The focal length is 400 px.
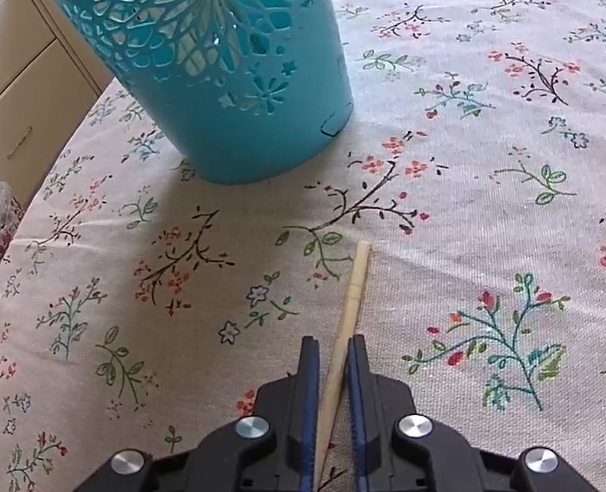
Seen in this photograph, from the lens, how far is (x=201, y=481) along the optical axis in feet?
0.202

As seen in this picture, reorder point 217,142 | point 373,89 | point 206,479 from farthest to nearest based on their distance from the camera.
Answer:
point 373,89 > point 217,142 > point 206,479

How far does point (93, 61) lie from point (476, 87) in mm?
1503

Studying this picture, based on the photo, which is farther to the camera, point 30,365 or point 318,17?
point 30,365

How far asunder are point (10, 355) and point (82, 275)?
0.237 ft

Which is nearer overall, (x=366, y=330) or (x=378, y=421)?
(x=378, y=421)

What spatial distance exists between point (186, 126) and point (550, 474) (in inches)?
6.99

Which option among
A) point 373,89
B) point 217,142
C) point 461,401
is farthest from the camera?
point 373,89

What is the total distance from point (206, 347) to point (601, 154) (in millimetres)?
184

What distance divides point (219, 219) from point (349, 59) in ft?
0.448

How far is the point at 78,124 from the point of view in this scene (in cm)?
130.9

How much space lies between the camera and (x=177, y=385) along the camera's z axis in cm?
14.2

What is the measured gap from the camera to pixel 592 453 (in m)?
0.079

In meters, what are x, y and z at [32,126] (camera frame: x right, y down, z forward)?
(-0.939, -0.409, 1.114)

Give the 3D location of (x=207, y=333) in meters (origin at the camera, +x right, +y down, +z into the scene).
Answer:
(-0.038, 0.034, 0.153)

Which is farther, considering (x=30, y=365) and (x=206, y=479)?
(x=30, y=365)

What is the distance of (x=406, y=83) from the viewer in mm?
204

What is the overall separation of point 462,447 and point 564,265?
8.3 centimetres

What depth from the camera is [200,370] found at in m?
0.143

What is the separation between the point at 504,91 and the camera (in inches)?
6.93

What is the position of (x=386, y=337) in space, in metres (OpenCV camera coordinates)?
(0.027, 0.030, 0.127)

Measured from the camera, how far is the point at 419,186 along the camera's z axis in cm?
16.0

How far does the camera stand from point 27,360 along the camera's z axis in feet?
0.587
